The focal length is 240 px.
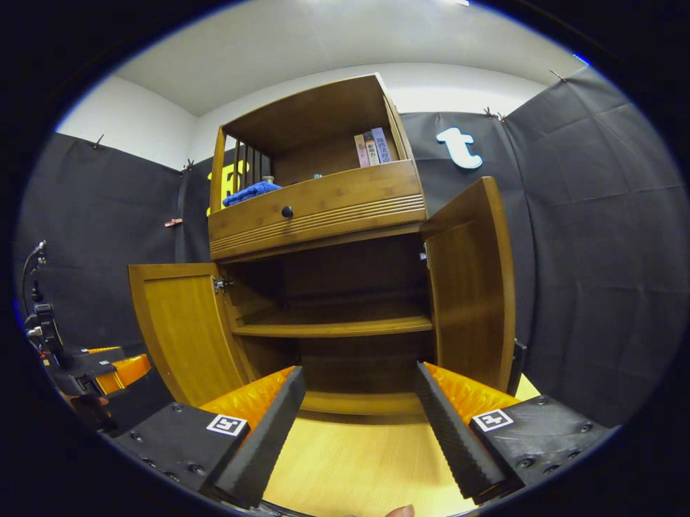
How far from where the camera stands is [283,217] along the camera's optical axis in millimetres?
500

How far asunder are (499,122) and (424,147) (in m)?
0.572

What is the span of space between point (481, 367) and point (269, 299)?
763 mm

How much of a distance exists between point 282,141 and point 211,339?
0.861 metres

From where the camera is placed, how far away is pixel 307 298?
90.7 cm

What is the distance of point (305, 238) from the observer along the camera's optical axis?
1.585ft

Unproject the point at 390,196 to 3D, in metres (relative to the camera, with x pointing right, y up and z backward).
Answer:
(0.089, 0.140, -0.435)

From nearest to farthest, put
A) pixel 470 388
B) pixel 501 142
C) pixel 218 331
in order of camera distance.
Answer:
pixel 470 388, pixel 218 331, pixel 501 142

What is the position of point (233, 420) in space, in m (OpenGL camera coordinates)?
(-0.048, -0.076, -0.065)

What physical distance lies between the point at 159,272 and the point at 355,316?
0.517 metres

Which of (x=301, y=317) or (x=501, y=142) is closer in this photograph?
(x=301, y=317)

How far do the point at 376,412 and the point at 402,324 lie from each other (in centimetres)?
30.7

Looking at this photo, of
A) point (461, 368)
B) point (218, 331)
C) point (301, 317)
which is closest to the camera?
point (461, 368)

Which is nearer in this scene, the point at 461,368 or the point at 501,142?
the point at 461,368

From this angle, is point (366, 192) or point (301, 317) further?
point (301, 317)

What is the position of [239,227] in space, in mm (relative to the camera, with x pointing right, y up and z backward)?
(-266, 88, -535)

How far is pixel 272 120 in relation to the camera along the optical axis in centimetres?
66.3

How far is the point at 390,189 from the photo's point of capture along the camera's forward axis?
43.6 cm

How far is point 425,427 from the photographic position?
443mm

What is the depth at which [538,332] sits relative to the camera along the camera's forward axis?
2.587 ft

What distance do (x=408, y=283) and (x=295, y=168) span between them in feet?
2.333

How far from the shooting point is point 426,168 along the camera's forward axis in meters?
0.934

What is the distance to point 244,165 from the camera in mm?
765
